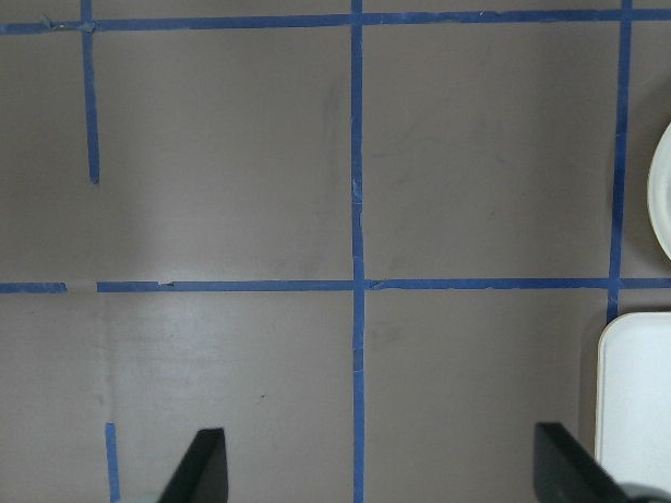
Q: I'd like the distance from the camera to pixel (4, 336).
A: 19.6 in.
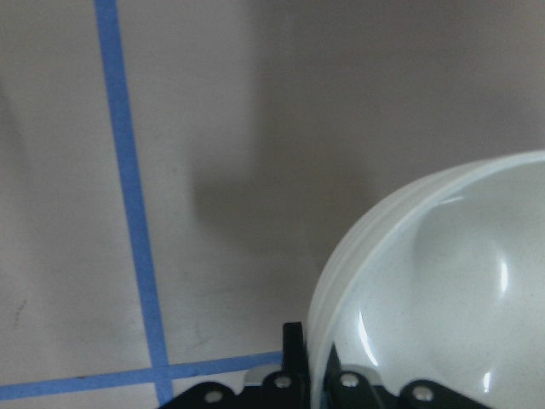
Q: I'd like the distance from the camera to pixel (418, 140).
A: 9.3 in.
